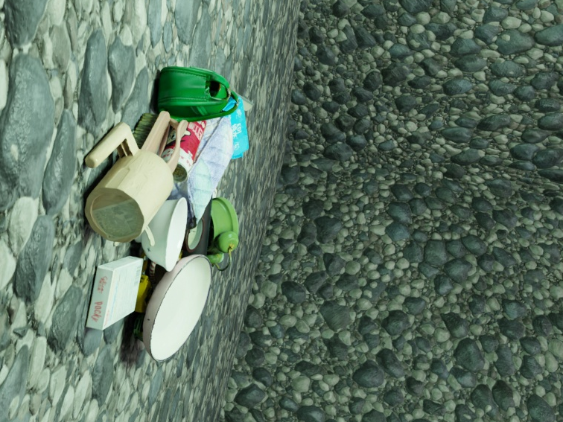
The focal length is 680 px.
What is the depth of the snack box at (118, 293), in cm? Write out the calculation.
Edges: (121, 258), (107, 327)
Physical span ≈ 10.2 cm
Span in pixels = sqrt((121 - 107)^2 + (327 - 258)^2) = 70 px
Distance from the camera = focal length * physical span / span in pixels = 680 * 10.2 / 70 = 99.1 cm
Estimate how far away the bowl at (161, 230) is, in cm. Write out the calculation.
Edges: (186, 202), (145, 256)
Physical span ≈ 10.8 cm
Span in pixels = sqrt((186 - 145)^2 + (256 - 202)^2) = 68 px
Distance from the camera = focal length * physical span / span in pixels = 680 * 10.8 / 68 = 108.0 cm
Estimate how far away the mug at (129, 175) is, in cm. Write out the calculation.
Edges: (124, 122), (124, 242)
Physical span ≈ 15.1 cm
Span in pixels = 242 - 122 = 120 px
Distance from the camera = focal length * physical span / span in pixels = 680 * 15.1 / 120 = 85.6 cm
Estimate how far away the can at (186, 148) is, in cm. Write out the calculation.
Edges: (196, 121), (176, 183)
Physical span ≈ 10.7 cm
Span in pixels = sqrt((196 - 176)^2 + (183 - 121)^2) = 65 px
Distance from the camera = focal length * physical span / span in pixels = 680 * 10.7 / 65 = 111.9 cm
